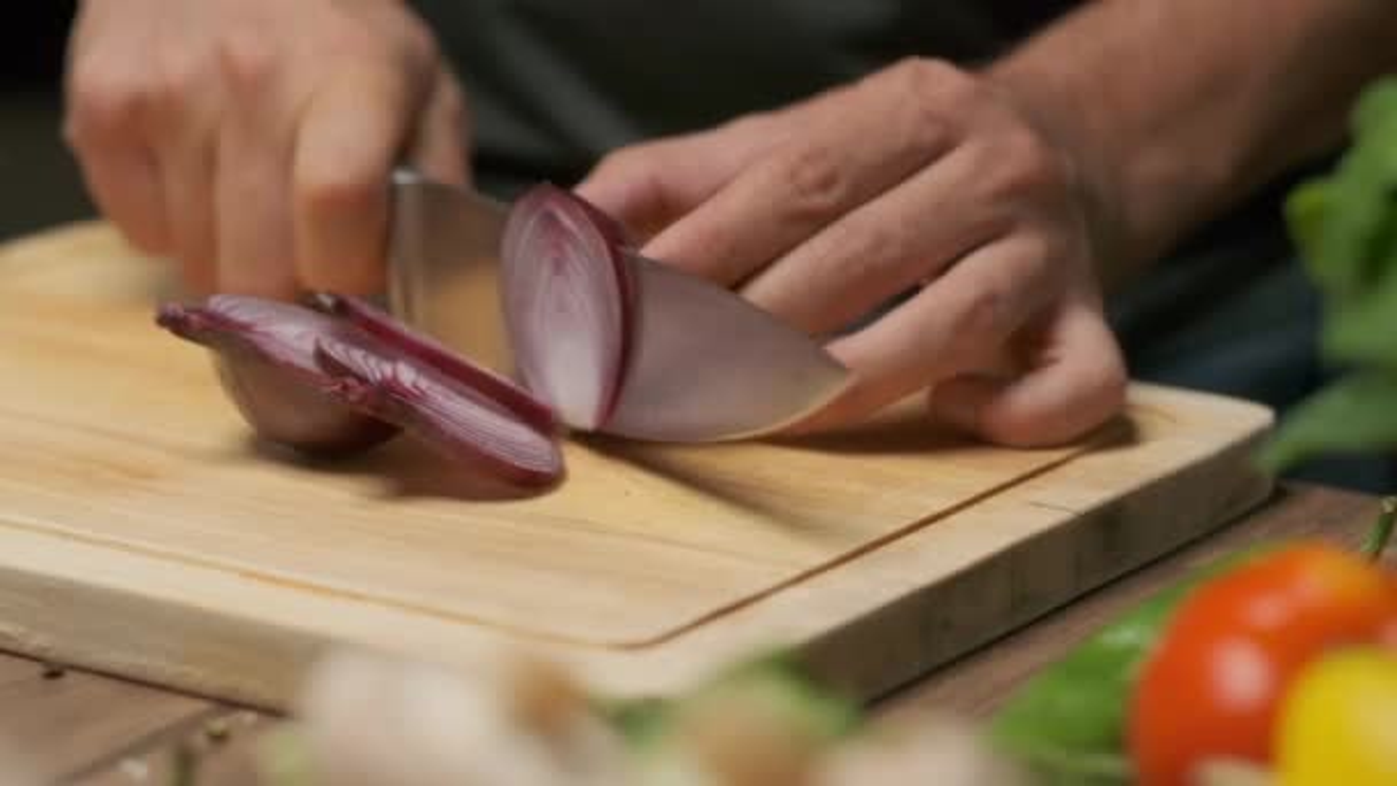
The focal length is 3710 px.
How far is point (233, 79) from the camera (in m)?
0.917
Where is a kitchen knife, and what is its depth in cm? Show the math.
Location: (660, 348)
Opposite edges: (389, 242), (826, 403)
Apparent span = √((826 − 389)² + (403 − 242)²) = 466 px
Real span ≈ 9.8 cm
Depth = focal length × real span ÷ apparent span = 3710 × 9.8 ÷ 466 = 78.0 cm
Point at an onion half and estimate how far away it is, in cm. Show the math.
Location: (566, 304)
Opposite edges: (545, 185), (589, 428)
Apparent span = √((589 − 545)² + (428 − 185)²) = 247 px
Real span ≈ 5.3 cm
Depth = focal length × real span ÷ apparent span = 3710 × 5.3 ÷ 247 = 79.6 cm
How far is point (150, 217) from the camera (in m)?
0.946
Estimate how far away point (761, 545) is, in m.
0.733
